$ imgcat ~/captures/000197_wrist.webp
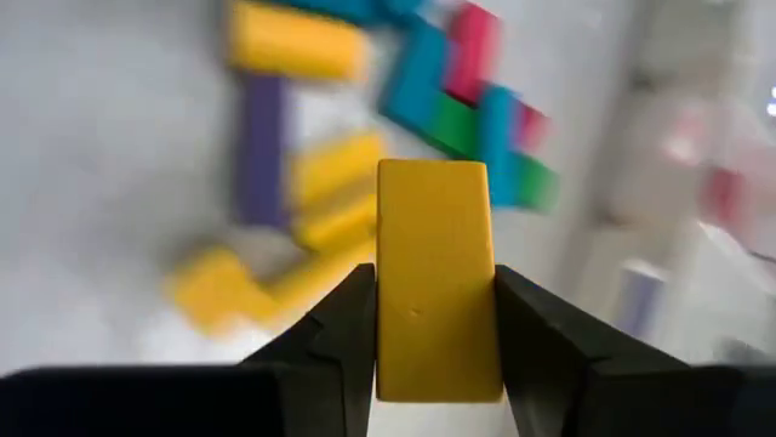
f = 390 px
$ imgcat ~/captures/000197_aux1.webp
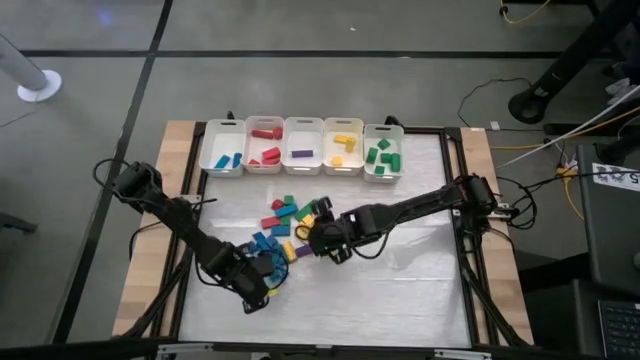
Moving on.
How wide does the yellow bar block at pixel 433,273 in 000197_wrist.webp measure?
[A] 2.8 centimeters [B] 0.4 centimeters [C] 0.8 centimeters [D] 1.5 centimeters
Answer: [A]
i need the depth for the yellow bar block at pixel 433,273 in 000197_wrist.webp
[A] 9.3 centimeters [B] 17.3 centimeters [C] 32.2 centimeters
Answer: [A]
